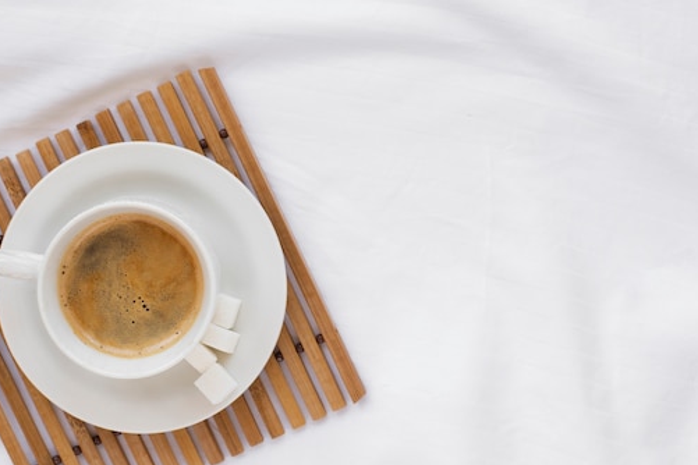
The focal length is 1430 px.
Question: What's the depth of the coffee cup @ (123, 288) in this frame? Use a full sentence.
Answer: Relative to the camera, the coffee cup @ (123, 288) sits at a depth of 72.6 cm.

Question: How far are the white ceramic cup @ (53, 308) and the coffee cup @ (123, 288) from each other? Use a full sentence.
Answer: As the crow flies, the white ceramic cup @ (53, 308) to the coffee cup @ (123, 288) is 4.0 cm.

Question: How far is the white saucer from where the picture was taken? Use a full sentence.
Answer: The z-distance from the camera to the white saucer is 72.5 cm.

